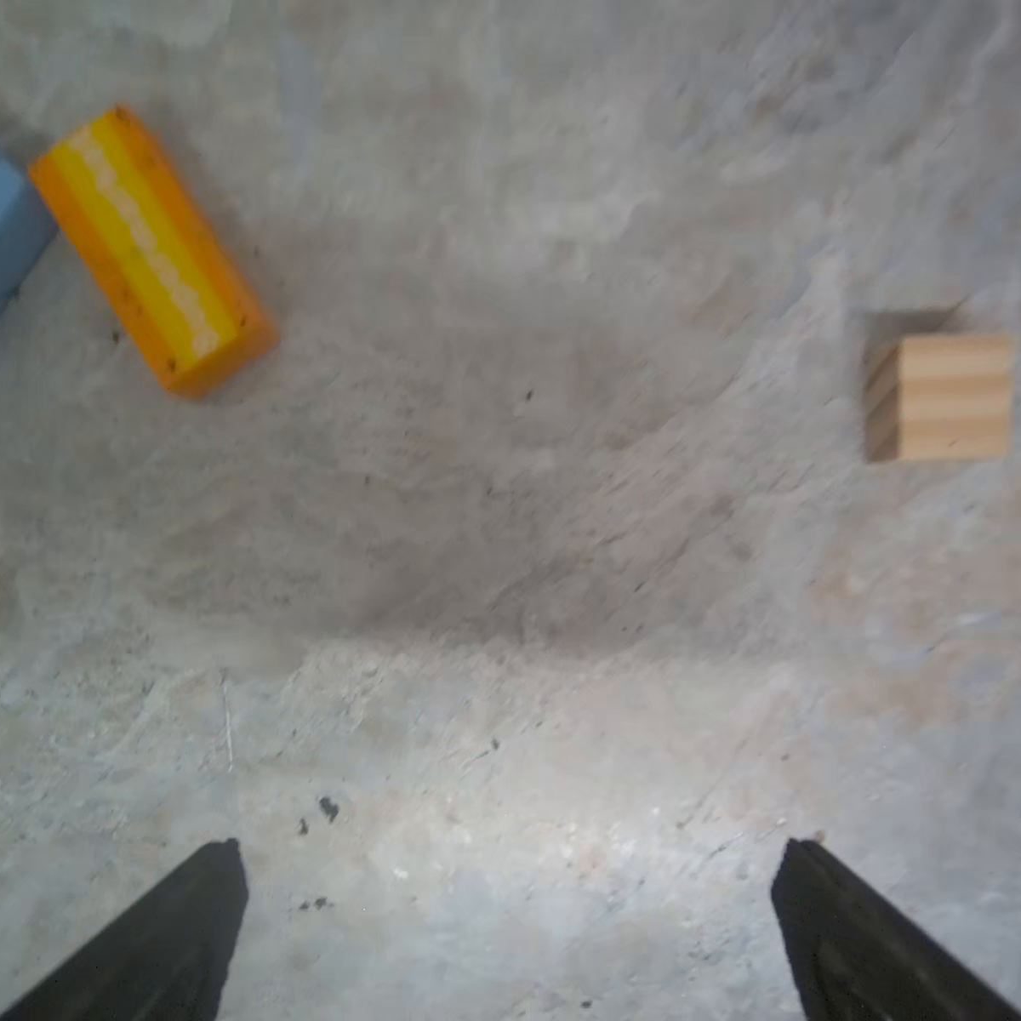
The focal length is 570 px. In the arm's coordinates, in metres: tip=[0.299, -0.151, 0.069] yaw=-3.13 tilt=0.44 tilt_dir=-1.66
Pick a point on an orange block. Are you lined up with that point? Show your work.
Orange block: pixel (190, 310)
Where the gripper would land: (493, 729)
Gap right in the image ≈ -0.074 m
Gap up in the image ≈ 0.103 m
Image right, in the arm's axes = (cos(yaw), sin(yaw)) = (cos(-3.13), sin(-3.13)) = (-1.000, -0.012)
Image up, in the arm's axes = (-sin(yaw), cos(yaw)) = (0.012, -1.000)
Move = gap right * image right + gap up * image up = -0.074 * (-1.000, -0.012) + 0.103 * (0.012, -1.000) = (0.075, -0.102) m
New position = tip + move = (0.299, -0.151) + (0.075, -0.102) = (0.374, -0.253) m
Length of the move = sqrt(0.075^2 + (-0.102)^2) = 0.127 m
Lined up (within 0.02 m)? 0.127 >= 0.02, so no
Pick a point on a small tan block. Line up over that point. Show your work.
Small tan block: pixel (938, 398)
Where the gripper would land: (493, 729)
Gap right in the image ≈ 0.114 m
Gap up in the image ≈ 0.084 m
Image right, in the arm's axes = (cos(yaw), sin(yaw)) = (cos(-3.13), sin(-3.13)) = (-1.000, -0.012)
Image up, in the arm's axes = (-sin(yaw), cos(yaw)) = (0.012, -1.000)
Move = gap right * image right + gap up * image up = 0.114 * (-1.000, -0.012) + 0.084 * (0.012, -1.000) = (-0.113, -0.085) m
New position = tip + move = (0.299, -0.151) + (-0.113, -0.085) = (0.186, -0.236) m
Length of the move = sqrt((-0.113)^2 + (-0.085)^2) = 0.141 m
Already lined up (within 0.02 m)? 0.141 >= 0.02, so no
